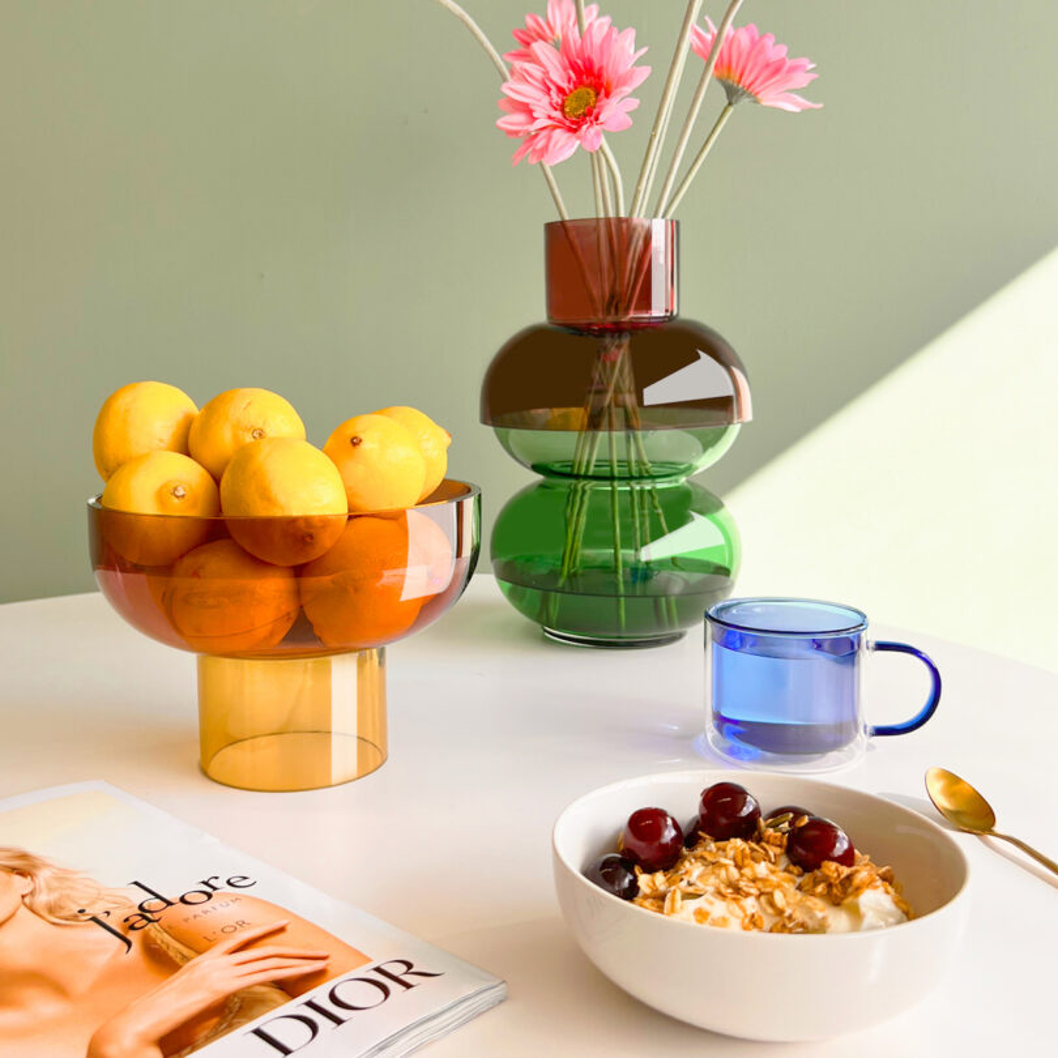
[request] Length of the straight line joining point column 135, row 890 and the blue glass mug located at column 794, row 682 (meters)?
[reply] About 0.375 meters, straight-line.
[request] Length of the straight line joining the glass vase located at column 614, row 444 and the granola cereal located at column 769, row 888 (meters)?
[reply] About 0.517 meters, straight-line.
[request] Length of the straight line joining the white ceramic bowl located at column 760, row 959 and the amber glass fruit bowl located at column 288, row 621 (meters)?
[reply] About 0.331 meters, straight-line.
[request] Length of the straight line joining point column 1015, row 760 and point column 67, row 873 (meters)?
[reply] About 0.518 meters, straight-line.
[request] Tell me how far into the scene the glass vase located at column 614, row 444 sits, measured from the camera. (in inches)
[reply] 47.8 inches from the camera.
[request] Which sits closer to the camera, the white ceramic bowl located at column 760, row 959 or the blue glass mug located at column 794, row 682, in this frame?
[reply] I'd say the white ceramic bowl.
